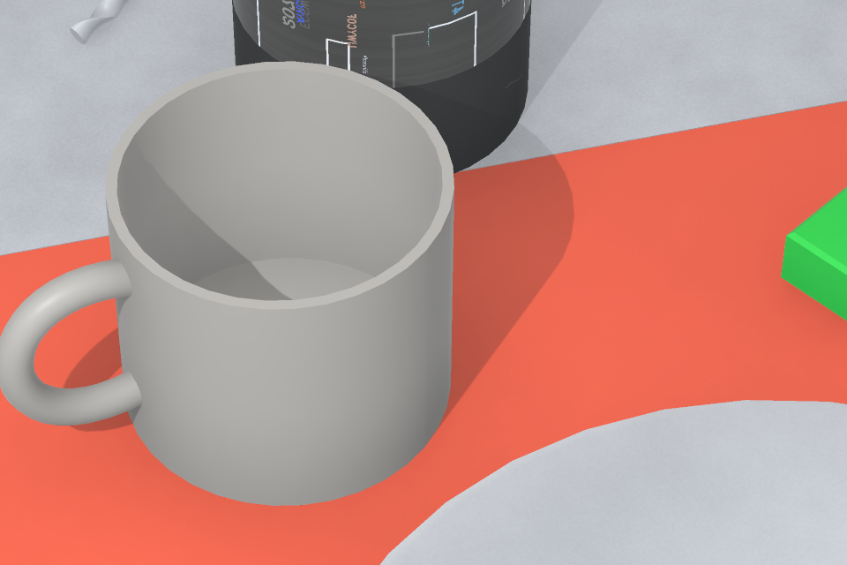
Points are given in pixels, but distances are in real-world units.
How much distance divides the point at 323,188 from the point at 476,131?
0.212 feet

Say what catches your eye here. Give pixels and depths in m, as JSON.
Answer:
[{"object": "mug", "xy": [266, 228], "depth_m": 0.889}]

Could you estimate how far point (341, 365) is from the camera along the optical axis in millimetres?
806

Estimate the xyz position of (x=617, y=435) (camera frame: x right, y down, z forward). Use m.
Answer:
(0.051, 0.040, 0.834)

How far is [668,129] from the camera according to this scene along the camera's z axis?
94.1 centimetres

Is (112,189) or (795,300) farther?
(795,300)

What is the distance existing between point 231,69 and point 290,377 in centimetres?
9.2

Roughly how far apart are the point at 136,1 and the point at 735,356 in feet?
0.75

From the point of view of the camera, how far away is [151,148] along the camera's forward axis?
0.84m

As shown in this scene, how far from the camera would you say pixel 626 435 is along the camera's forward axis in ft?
2.74

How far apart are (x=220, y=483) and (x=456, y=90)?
140 millimetres

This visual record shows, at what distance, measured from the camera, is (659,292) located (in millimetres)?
896

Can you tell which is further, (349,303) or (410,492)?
(410,492)

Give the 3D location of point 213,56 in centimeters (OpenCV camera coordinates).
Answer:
(-6.4, -6.9, 96.1)

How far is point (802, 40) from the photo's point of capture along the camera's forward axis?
3.175 feet

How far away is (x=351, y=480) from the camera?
841mm

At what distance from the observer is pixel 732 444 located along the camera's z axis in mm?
835
